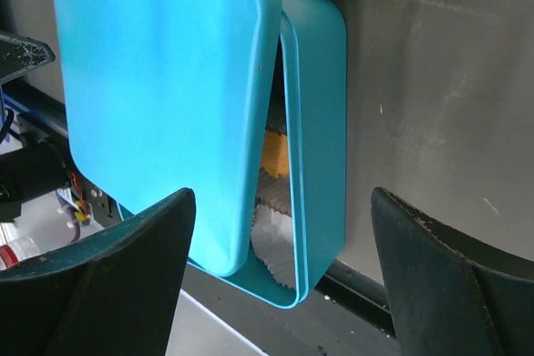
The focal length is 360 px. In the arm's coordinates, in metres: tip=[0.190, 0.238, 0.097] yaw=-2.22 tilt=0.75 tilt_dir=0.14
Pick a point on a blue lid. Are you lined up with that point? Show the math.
Blue lid: at (156, 80)
Going straight down, the gripper lands at: (364, 137)
Error right in the picture ≈ -0.096 m
Error up in the picture ≈ 0.035 m
Picture right, in the arm's axes = (cos(yaw), sin(yaw)) = (cos(-2.22), sin(-2.22)) = (-0.605, -0.797)
Picture up, in the arm's axes = (-sin(yaw), cos(yaw)) = (0.797, -0.605)
Move = error right × picture right + error up × picture up = -0.096 × (-0.605, -0.797) + 0.035 × (0.797, -0.605) = (0.086, 0.055) m
Target = tip + move = (0.190, 0.238) + (0.086, 0.055) = (0.276, 0.293) m
Distance to move = √(0.086² + 0.055²) = 0.102 m
Lined up (within 0.02 m)? 0.102 ≥ 0.02, so no
